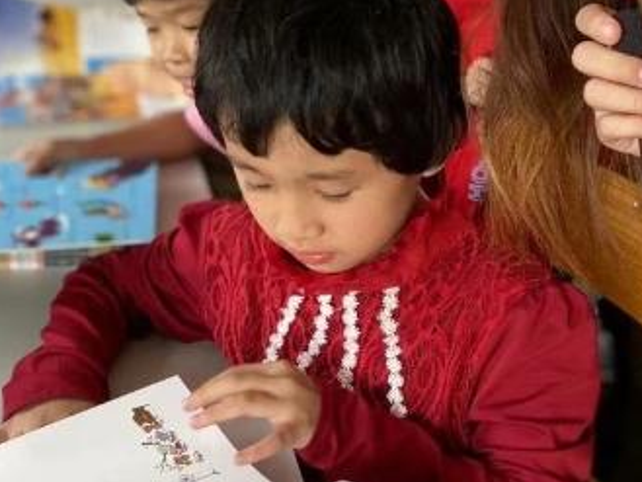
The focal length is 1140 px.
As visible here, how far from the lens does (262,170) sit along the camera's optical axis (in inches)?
32.1

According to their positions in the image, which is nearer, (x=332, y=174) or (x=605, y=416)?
(x=332, y=174)

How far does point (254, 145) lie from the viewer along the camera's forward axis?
801mm

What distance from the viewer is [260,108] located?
30.7 inches

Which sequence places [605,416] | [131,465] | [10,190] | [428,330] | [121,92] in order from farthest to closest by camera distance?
[605,416] → [121,92] → [10,190] → [428,330] → [131,465]

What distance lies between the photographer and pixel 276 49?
2.55 ft

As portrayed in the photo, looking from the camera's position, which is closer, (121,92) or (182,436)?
(182,436)

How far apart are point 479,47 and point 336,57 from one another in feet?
1.22

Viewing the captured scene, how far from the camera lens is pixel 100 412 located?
748 mm

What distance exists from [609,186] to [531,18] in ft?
0.70

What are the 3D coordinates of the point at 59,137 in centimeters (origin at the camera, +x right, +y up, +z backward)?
(-31, 13, -141)

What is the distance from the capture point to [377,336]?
85 cm

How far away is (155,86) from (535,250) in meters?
0.85

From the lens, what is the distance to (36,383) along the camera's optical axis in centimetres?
84

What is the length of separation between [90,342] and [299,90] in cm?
27

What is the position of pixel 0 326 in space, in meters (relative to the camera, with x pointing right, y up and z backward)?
(-0.27, -0.07, -1.00)

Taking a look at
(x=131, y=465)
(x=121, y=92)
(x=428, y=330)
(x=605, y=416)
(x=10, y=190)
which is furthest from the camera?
(x=605, y=416)

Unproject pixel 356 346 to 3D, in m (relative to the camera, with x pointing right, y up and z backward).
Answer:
(0.03, -0.08, -0.86)

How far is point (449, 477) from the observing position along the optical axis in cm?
79

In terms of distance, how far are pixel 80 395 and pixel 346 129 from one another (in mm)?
272

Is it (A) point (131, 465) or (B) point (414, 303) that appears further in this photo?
(B) point (414, 303)

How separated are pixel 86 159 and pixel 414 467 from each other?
2.21ft

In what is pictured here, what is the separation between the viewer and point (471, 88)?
91 centimetres
